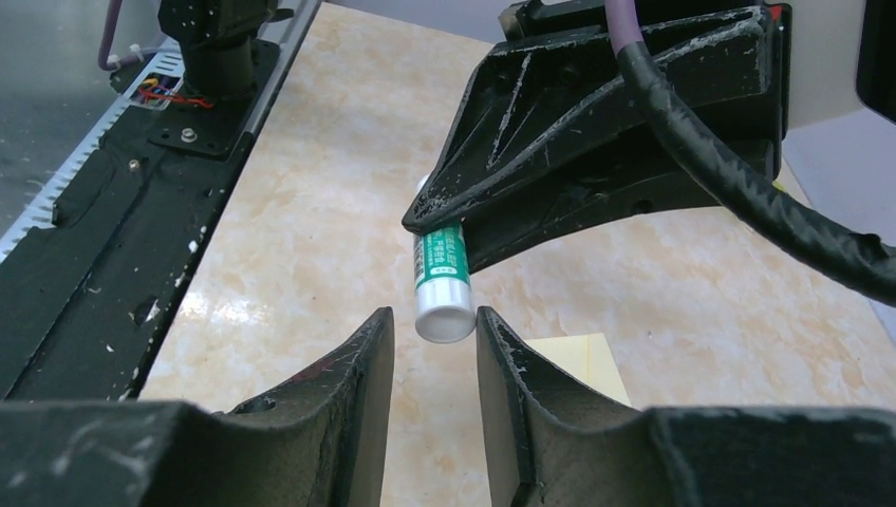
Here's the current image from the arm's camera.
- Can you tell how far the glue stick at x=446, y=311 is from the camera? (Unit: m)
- 0.140 m
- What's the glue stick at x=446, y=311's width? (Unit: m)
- 0.017 m
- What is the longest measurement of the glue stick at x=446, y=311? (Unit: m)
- 0.041 m
